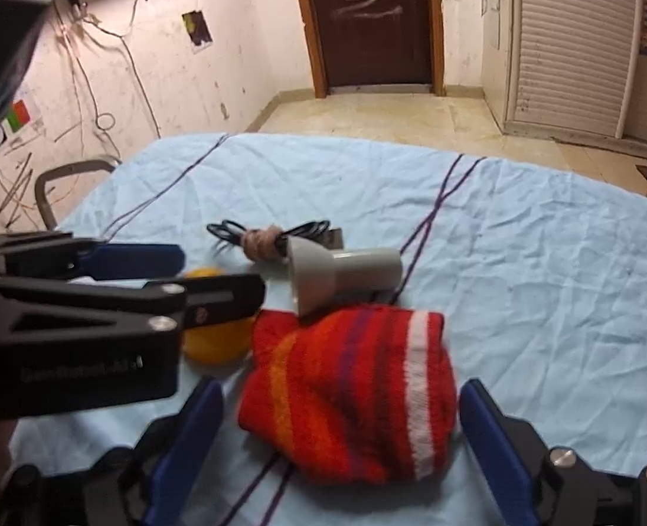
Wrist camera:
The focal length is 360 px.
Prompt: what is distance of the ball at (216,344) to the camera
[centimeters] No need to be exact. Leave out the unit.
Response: 14

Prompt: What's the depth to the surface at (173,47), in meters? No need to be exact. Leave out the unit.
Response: 1.27

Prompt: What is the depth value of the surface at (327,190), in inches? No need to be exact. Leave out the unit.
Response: 9

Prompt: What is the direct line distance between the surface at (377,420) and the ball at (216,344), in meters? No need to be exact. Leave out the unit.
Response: 0.07

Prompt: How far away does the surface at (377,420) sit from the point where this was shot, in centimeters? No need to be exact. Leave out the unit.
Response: 10

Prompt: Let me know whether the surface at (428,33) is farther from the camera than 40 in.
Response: yes

